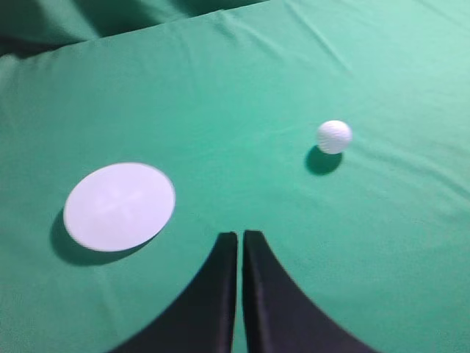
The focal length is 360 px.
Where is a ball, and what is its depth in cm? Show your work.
Location: (333, 134)
Edge pixels: (317, 137), (351, 137)
Apparent span = 351 - 317 = 34 px
Physical span ≈ 3.8 cm
Distance from the camera = focal length * physical span / apparent span = 360 * 3.8 / 34 = 40.2 cm
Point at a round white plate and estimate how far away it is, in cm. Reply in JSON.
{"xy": [121, 205], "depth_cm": 41.0}
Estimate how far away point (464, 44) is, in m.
0.574
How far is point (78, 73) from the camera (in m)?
0.606
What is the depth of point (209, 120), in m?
0.504
